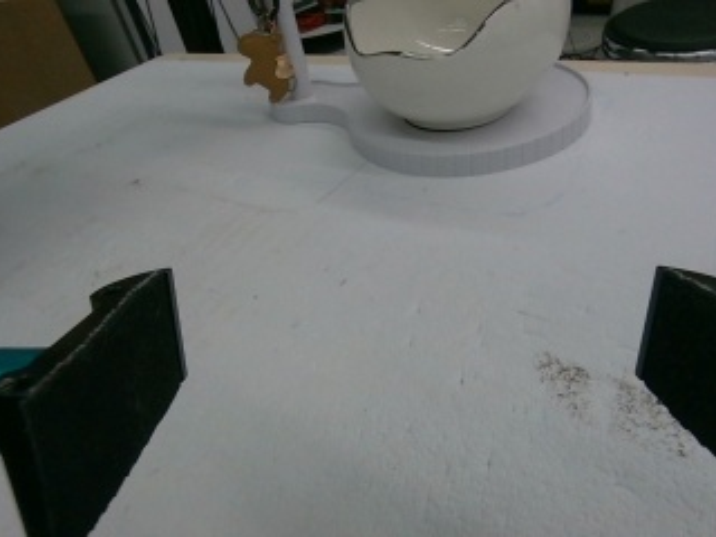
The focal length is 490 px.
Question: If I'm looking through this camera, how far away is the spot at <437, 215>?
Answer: 10.5 in.

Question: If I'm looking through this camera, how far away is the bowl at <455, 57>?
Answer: 10.1 in.

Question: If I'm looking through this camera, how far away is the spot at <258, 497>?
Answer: 6.4 in.

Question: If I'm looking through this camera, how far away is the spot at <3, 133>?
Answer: 21.0 in.

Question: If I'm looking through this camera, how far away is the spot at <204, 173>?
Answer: 14.2 in.

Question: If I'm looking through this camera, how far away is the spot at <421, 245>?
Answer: 9.9 in.

